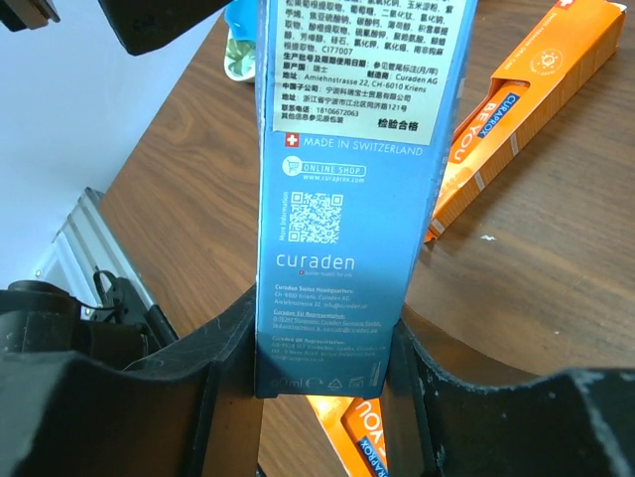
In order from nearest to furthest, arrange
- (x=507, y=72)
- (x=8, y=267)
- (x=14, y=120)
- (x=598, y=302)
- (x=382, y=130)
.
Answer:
(x=382, y=130)
(x=598, y=302)
(x=507, y=72)
(x=14, y=120)
(x=8, y=267)

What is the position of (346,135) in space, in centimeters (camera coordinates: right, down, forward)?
(0.4, -2.1, 7.6)

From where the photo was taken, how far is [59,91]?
471 millimetres

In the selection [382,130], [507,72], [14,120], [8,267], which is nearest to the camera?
[382,130]

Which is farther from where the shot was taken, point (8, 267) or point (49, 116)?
point (8, 267)

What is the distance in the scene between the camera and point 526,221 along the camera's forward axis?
237 mm

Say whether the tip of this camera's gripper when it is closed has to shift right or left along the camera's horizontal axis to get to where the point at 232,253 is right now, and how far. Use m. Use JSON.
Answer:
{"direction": "left", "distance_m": 0.085}

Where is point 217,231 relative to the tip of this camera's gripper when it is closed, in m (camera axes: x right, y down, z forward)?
(-0.104, -0.031, 0.235)

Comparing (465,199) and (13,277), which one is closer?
(465,199)

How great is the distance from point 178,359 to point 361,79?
0.07 m

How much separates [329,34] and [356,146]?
0.067ft

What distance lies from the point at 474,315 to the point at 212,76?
41.0cm

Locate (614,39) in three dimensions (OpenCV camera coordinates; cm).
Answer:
(16.8, -11.9, 22.4)

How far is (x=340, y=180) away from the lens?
7.9 cm

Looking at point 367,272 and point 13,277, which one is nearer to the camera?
point 367,272

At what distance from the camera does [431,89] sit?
0.246 feet

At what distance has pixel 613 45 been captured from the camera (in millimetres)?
228

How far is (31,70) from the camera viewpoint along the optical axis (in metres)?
0.44

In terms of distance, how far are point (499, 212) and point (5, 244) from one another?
0.61 metres

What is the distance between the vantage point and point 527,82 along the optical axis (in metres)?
0.23

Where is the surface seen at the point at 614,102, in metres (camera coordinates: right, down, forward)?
(0.172, -0.084, 0.230)

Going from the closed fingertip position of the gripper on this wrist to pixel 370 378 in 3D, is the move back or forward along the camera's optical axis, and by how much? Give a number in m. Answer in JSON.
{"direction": "back", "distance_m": 0.058}

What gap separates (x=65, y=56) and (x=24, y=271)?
0.31 metres

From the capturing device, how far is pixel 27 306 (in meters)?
0.28

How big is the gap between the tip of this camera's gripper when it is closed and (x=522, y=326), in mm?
138

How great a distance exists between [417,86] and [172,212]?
0.41 meters

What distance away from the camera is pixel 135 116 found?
537 millimetres
